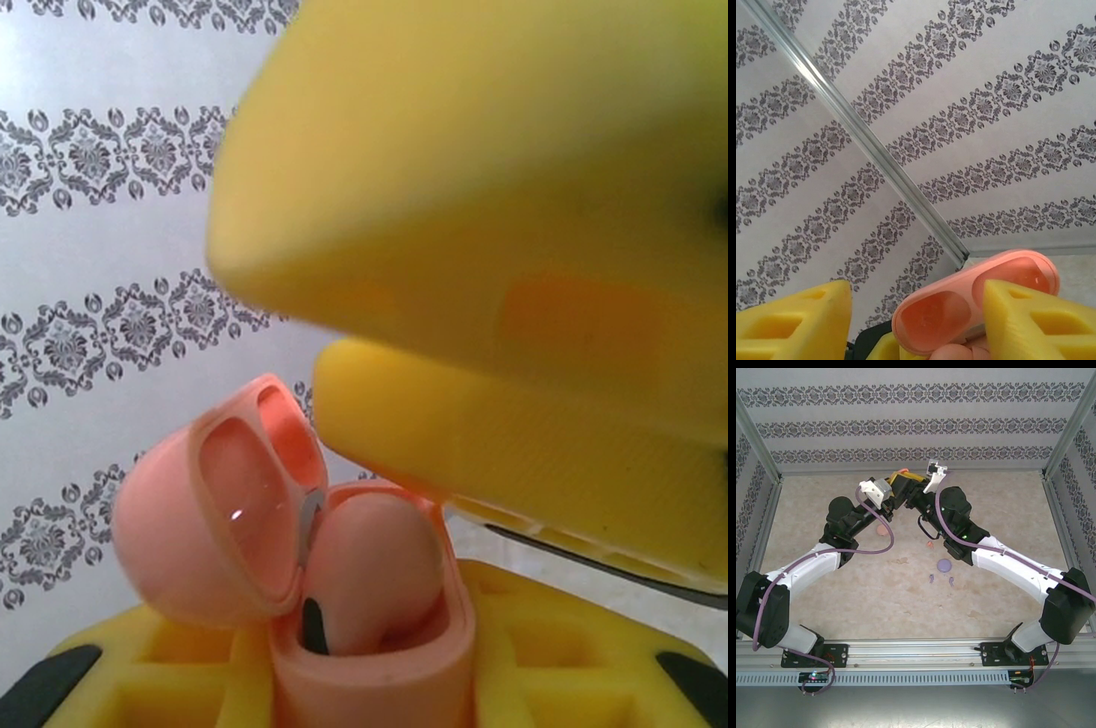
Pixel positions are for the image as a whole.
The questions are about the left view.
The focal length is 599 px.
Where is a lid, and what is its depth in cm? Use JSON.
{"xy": [210, 524], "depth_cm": 5.1}
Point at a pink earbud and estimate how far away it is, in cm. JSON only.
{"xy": [376, 569], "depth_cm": 6.2}
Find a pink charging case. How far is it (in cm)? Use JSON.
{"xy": [430, 667], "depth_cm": 5.4}
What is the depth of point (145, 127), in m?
0.48
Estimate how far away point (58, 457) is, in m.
0.45
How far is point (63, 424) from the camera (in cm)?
44.8
